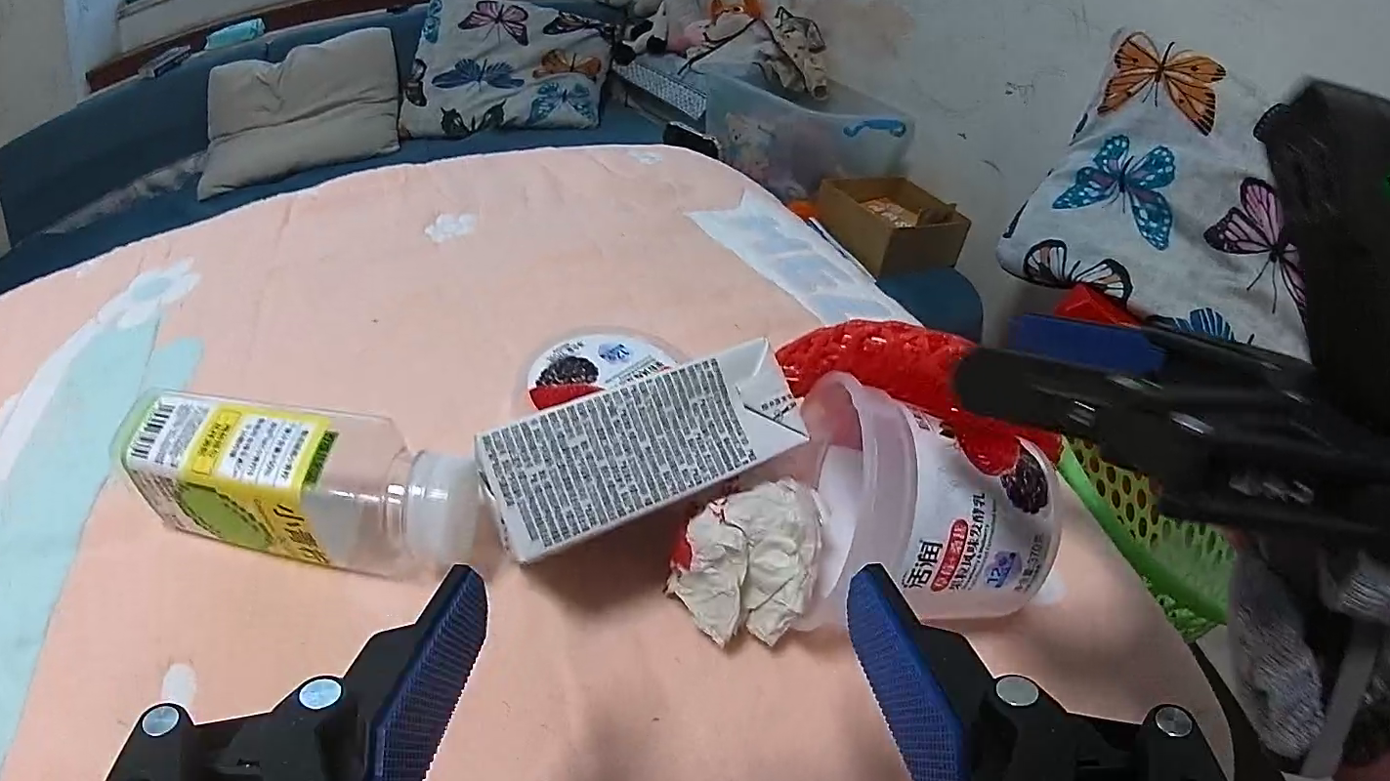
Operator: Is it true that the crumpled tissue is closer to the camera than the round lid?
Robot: yes
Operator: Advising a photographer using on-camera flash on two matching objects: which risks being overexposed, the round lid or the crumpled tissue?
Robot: the crumpled tissue
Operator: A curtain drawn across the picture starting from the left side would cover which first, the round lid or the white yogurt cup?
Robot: the round lid
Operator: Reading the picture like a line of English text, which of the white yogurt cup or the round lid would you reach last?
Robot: the white yogurt cup
